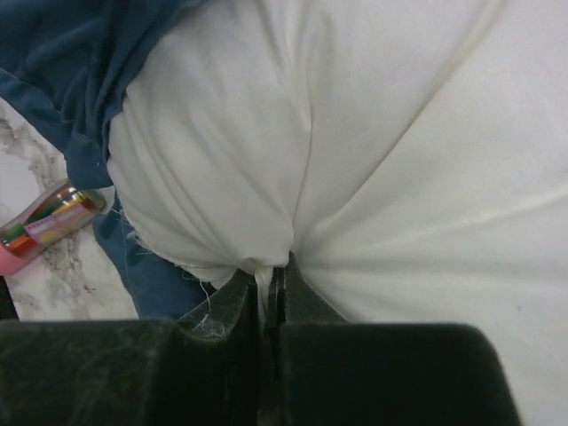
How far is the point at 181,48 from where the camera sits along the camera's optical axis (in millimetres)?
115

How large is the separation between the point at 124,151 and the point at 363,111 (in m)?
0.088

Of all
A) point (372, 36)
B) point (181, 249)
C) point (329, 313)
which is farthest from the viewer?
point (181, 249)

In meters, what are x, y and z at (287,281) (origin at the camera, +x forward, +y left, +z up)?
(0.106, 0.000, -0.020)

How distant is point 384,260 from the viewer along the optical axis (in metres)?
0.125

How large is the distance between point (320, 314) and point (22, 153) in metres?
0.491

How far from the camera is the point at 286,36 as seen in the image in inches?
4.30

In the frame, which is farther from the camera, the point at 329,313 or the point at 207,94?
the point at 207,94

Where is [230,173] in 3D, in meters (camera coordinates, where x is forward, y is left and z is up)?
(0.113, 0.018, 0.013)

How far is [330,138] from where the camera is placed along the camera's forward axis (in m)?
0.116

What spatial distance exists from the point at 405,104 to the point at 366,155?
2.1 centimetres

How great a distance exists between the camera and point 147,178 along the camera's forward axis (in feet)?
0.409

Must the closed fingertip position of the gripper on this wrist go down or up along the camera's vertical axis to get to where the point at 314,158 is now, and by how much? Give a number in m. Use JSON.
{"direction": "up", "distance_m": 0.037}

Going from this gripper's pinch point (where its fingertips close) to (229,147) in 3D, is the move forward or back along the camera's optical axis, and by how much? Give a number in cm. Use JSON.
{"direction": "back", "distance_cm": 3.8}

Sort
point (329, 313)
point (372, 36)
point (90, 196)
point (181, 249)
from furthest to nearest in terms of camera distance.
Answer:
1. point (90, 196)
2. point (181, 249)
3. point (372, 36)
4. point (329, 313)

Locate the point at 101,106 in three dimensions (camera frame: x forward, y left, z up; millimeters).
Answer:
(135, 72, 42)

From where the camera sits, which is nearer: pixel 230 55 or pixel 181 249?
pixel 230 55

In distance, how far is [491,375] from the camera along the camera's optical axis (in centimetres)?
3.1

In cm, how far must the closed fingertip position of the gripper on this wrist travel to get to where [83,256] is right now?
30.0

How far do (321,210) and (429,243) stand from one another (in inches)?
1.54

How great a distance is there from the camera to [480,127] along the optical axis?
4.61 inches

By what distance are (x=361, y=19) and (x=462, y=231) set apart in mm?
77

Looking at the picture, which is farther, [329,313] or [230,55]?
[230,55]

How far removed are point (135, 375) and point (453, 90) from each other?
124mm

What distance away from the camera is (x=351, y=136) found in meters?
0.116

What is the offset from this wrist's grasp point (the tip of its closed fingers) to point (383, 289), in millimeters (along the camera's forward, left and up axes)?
(-24, -42, -9)

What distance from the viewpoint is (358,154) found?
0.118 meters
